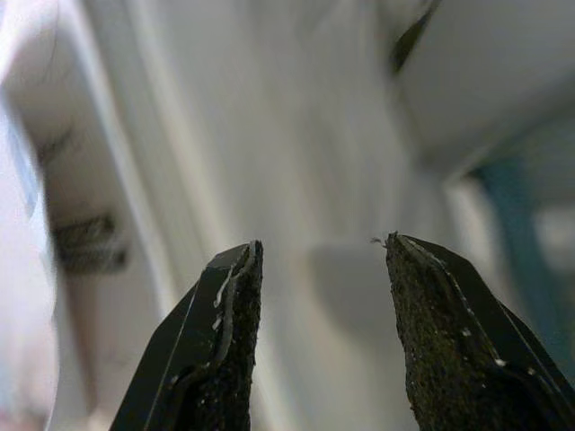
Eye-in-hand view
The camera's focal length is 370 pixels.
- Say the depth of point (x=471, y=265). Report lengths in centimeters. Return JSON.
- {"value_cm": 7.8}
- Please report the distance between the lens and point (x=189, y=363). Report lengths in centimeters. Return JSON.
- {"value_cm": 6.2}
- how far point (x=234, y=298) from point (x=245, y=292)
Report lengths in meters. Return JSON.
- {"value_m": 0.009}
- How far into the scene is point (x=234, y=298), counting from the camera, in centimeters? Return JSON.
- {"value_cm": 7.5}
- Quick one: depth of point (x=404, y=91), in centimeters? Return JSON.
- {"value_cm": 18.6}
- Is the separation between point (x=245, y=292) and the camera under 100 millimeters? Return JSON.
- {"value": true}
